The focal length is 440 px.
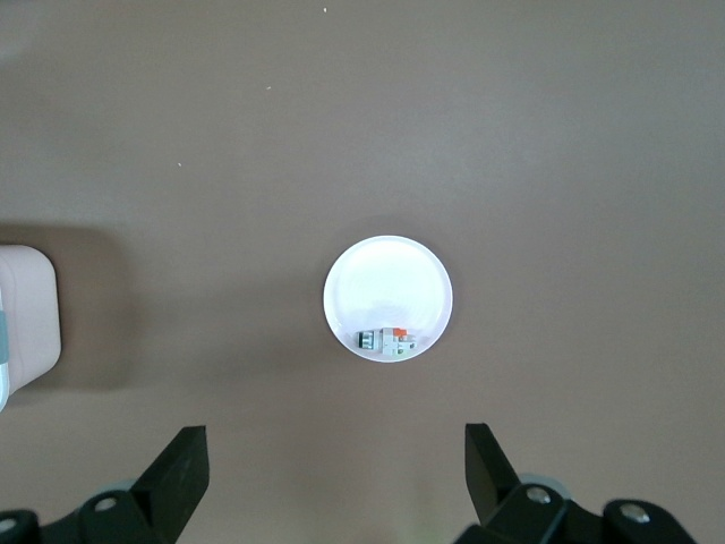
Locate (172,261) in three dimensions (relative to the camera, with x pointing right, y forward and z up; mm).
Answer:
(-285, 647, 19)

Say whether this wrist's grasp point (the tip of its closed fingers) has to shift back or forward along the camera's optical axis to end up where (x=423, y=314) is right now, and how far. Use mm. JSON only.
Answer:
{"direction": "forward", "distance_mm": 480}

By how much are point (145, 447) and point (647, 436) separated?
0.78m

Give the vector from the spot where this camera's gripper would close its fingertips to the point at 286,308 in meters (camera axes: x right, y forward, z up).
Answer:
(-0.107, 0.489, 0.008)

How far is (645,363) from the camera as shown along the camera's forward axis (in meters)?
0.65

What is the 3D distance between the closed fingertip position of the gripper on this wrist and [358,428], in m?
0.54

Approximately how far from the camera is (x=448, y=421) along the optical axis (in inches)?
26.33

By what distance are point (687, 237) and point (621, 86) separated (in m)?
0.23

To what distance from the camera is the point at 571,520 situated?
0.326 ft

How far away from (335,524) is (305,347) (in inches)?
11.69

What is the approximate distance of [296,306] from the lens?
651 mm

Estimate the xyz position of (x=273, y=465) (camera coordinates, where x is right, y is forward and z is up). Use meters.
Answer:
(-0.144, 0.688, -0.302)

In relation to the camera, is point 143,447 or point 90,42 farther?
point 143,447

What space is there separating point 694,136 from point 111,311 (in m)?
0.88

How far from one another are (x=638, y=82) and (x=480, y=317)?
1.274ft

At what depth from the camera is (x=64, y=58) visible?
2.006ft

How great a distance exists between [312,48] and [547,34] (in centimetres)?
32.1

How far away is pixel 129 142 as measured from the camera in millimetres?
625

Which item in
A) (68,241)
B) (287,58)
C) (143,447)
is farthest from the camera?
(143,447)

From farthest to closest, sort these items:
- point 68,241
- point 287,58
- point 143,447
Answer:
point 143,447, point 68,241, point 287,58

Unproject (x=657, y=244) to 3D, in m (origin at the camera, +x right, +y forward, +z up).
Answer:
(0.419, 0.623, 0.042)

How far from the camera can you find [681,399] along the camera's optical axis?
25.73 inches

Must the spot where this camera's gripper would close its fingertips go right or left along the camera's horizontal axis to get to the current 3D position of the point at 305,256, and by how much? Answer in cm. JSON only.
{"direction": "left", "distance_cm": 7.7}

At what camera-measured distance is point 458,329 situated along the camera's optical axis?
64.9 cm

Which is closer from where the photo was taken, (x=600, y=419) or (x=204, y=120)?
(x=204, y=120)

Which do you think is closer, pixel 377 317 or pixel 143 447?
pixel 377 317

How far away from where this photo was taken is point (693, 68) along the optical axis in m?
0.59
